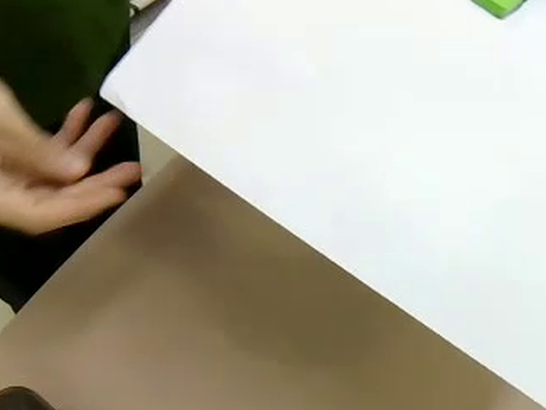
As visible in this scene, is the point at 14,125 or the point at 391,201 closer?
the point at 391,201

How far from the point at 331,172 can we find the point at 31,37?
0.384 m

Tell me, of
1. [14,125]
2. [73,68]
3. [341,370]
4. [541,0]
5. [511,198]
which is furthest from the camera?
[73,68]

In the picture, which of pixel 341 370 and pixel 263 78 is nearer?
pixel 263 78

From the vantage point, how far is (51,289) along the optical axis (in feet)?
1.534

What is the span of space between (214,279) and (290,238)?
0.073 meters

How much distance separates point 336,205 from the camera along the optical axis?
11.12 inches

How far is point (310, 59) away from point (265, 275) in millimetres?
216

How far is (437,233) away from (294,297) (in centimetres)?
21.9

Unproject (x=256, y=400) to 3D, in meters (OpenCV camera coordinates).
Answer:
(-0.013, 0.139, 0.421)

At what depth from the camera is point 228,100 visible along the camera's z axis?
1.038 feet

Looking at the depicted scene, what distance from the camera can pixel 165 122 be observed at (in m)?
0.321

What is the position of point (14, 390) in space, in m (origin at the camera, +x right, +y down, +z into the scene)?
(-0.184, 0.122, 0.386)

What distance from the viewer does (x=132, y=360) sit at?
1.430 feet

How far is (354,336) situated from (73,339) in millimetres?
217

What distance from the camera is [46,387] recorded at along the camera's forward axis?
1.376 feet

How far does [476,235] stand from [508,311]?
0.123ft

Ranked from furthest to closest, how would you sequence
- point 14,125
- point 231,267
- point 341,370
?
point 231,267 > point 341,370 > point 14,125

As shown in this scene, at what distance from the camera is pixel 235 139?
1.009 feet

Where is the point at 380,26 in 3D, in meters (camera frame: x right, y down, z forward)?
(0.054, -0.096, 0.312)

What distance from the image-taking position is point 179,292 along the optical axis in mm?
470

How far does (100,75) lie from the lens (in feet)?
2.114

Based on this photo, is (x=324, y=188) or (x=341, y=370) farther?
(x=341, y=370)
